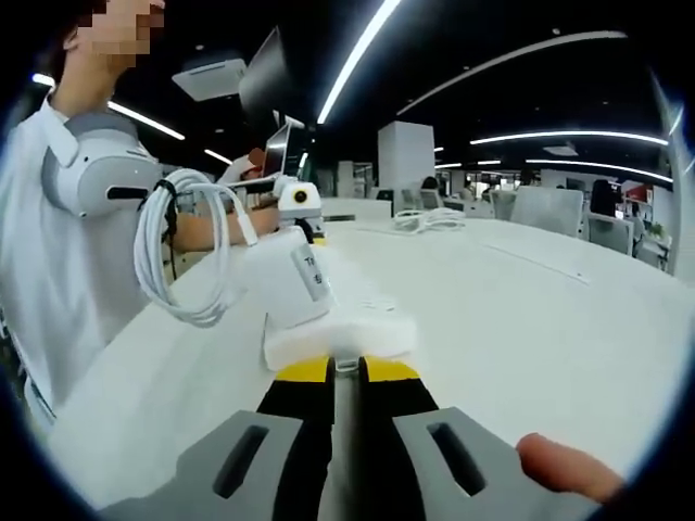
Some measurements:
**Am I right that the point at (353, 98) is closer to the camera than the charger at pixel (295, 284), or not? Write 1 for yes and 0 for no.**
0

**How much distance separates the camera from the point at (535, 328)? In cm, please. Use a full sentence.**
The depth of the point at (535, 328) is 14.7 centimeters.

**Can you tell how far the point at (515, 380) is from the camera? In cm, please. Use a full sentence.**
The point at (515, 380) sits 10.3 centimeters from the camera.

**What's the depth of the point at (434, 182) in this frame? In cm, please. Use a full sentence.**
Measured from the camera, the point at (434, 182) is 308.8 centimeters away.

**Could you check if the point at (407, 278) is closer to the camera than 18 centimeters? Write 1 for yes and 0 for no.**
0

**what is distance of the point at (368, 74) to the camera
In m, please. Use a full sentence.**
The point at (368, 74) is at a depth of 2.768 meters.

